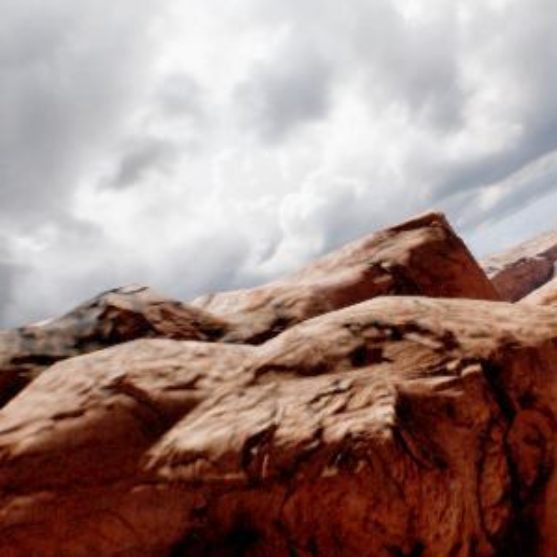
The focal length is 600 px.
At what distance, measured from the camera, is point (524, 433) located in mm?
16091

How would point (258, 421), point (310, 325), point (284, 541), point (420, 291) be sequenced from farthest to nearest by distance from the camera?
point (420, 291) > point (310, 325) > point (258, 421) > point (284, 541)

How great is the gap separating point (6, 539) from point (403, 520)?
8.70 meters

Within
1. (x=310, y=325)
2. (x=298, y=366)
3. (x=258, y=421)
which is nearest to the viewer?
(x=258, y=421)

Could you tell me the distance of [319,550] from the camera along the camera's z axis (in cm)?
1290

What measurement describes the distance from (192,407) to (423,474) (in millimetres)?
6578

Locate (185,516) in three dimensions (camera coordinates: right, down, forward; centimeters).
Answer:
(-195, 535, 1371)

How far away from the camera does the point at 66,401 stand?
17.1m

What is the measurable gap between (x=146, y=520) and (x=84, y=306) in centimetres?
1062

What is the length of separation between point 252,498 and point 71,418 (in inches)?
221

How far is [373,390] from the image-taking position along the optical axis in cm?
1516

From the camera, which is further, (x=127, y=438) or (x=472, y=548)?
(x=127, y=438)

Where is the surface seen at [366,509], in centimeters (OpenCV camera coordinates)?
(194, 498, 1256)

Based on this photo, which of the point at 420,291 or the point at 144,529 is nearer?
the point at 144,529

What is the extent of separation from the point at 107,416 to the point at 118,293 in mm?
7840

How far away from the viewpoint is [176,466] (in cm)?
1457

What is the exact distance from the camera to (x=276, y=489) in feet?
43.6

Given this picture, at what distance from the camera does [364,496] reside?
1260 centimetres

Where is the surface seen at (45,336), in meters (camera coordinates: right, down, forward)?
(-7.32, 1.95, 20.81)

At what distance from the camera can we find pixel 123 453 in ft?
50.5

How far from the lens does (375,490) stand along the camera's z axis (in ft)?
41.8

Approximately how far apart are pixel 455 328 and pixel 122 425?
392 inches

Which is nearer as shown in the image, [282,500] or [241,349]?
[282,500]
